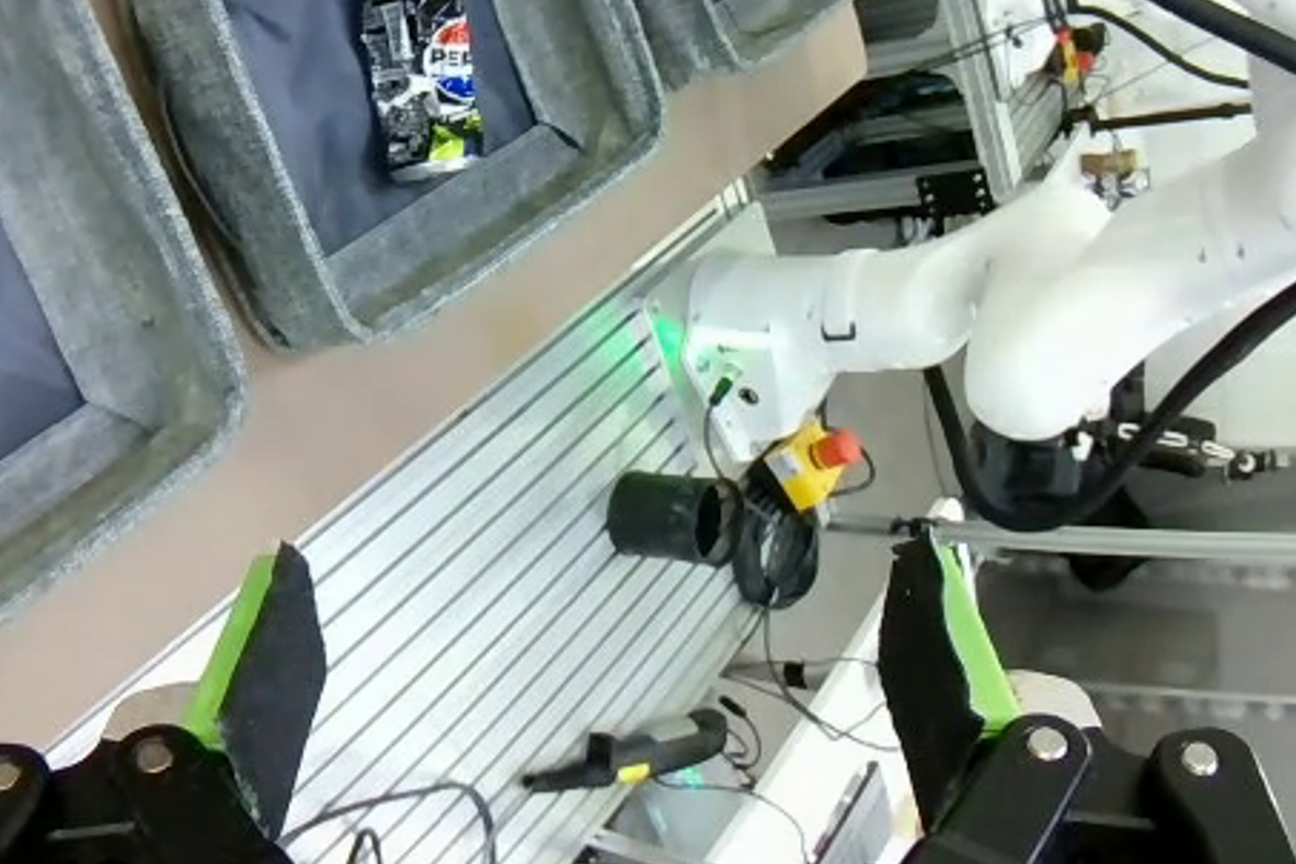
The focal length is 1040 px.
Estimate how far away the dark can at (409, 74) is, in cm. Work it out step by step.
Real span ≈ 5.6 cm
Edge pixels: (369, 82), (471, 63)
Span in pixels = √((471 − 369)² + (82 − 63)²) = 104 px
Distance = focal length × real span ÷ span in pixels = 1040 × 5.6 ÷ 104 = 56.0 cm
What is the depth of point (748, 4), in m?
0.835
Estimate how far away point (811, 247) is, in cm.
260.3
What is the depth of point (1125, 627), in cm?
301.0
